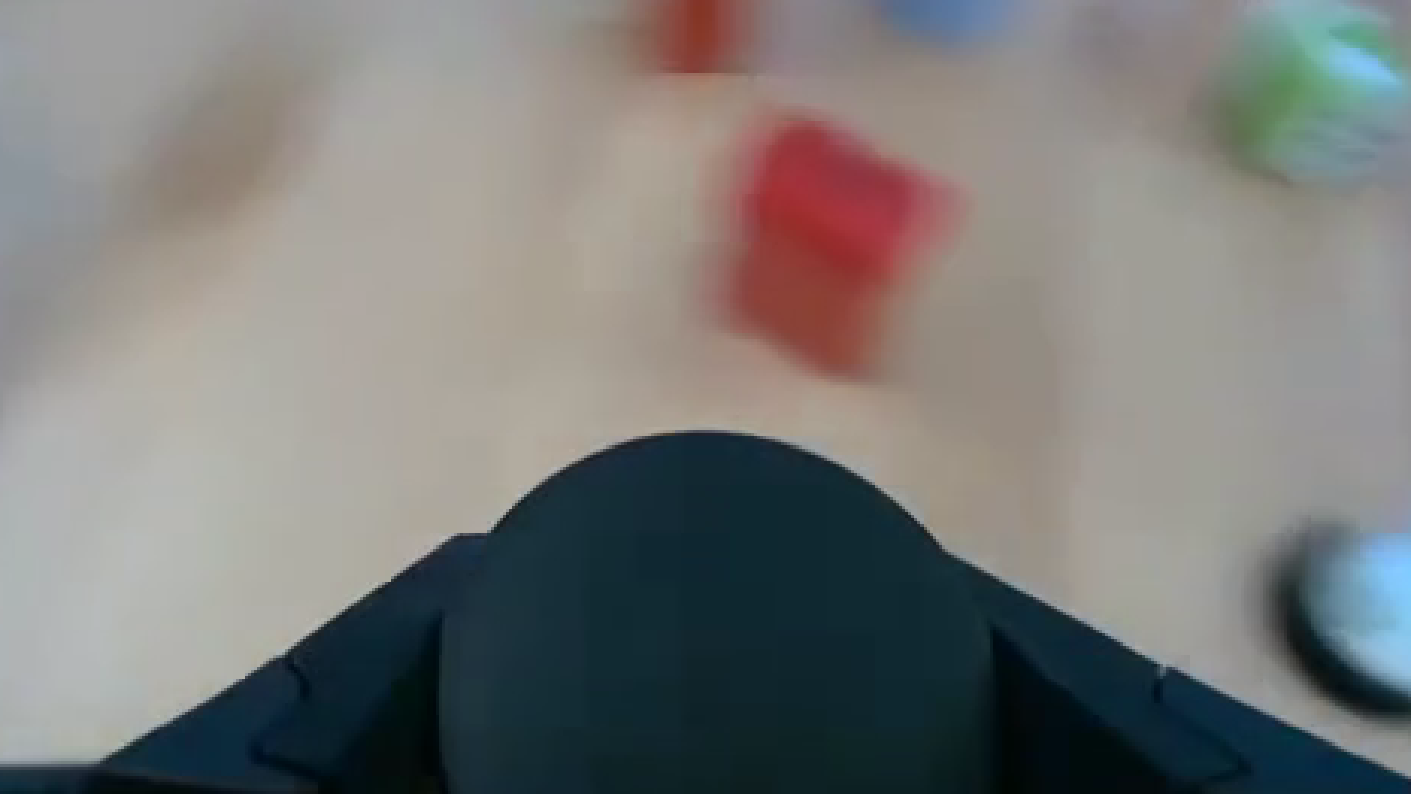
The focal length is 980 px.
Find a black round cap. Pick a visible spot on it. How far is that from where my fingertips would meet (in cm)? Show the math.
Where the fingertips would meet: at (684, 581), depth ≈ 11.0 cm
Black round cap: at (722, 668), depth ≈ 7.7 cm
Forward = object depth − fingertip depth = 7.7 − 11.0 = -3.3 cm
Right of the fingertips ≈ 0.0 cm
Down from the fingertips ≈ 0.1 cm
Straight-line distance = √(forward² + right² + down²) = √((-3.3)² + 0.0² + 0.1²) = 3.3 cm
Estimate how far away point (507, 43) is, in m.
0.330
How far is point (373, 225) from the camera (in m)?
0.294
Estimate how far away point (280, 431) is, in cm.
26.1
